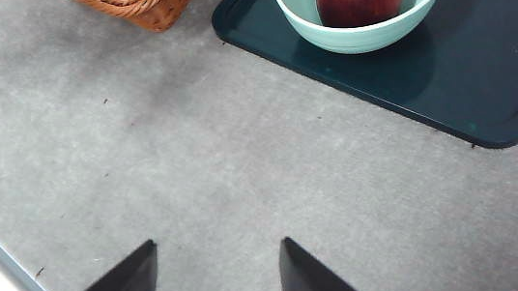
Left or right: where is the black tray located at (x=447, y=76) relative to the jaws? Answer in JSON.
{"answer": "right"}
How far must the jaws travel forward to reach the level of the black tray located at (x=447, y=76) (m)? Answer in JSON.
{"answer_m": 0.206}
